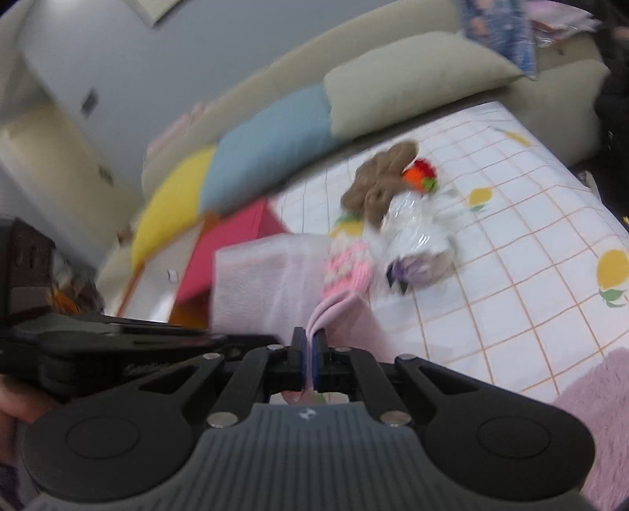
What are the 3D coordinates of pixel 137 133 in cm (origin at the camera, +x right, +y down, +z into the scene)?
(-105.3, -79.4, 142.7)

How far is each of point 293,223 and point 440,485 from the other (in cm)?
50.2

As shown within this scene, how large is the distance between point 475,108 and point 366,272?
1.490 feet

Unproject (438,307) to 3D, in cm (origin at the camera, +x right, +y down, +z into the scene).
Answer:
(12.2, 4.1, 26.3)

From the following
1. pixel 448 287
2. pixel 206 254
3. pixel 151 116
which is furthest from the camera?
pixel 151 116

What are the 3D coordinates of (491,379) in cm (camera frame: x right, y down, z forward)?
(14.3, 9.1, 18.9)

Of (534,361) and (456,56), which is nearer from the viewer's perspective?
(534,361)

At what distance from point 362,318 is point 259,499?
0.12 m

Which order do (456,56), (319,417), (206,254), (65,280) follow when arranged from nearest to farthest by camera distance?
(319,417), (206,254), (456,56), (65,280)

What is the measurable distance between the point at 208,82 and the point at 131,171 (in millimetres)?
814

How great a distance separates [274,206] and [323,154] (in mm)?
168

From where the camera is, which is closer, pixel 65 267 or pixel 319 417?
pixel 319 417

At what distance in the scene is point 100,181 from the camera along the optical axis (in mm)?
2430

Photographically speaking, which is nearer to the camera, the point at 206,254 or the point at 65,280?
the point at 206,254

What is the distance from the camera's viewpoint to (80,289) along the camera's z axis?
2022mm

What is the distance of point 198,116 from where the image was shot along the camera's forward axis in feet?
4.34

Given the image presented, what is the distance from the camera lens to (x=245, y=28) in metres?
1.05

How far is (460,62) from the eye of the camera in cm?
43.7

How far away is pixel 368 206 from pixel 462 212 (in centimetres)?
11.9

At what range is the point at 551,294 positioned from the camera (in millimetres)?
196

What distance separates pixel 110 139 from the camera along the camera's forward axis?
1431 millimetres

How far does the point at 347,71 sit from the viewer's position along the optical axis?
2.141ft

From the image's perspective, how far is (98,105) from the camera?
49.39 inches
